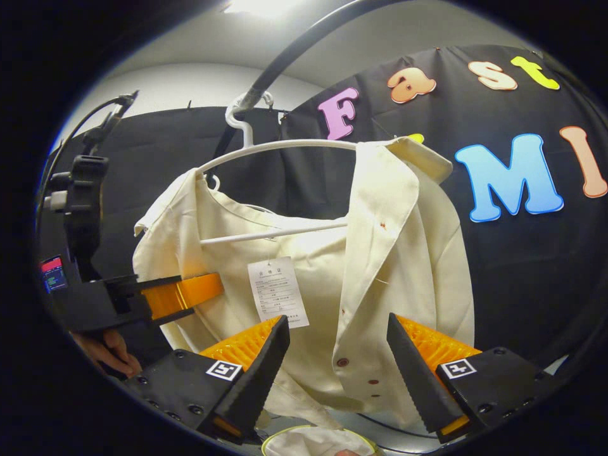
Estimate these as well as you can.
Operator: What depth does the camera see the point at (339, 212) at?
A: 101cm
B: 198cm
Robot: A: 101cm
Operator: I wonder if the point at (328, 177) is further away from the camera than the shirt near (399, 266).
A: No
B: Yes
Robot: B: Yes
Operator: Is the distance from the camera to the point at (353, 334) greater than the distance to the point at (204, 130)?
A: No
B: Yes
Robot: A: No
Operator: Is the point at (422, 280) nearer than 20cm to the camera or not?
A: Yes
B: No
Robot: A: Yes
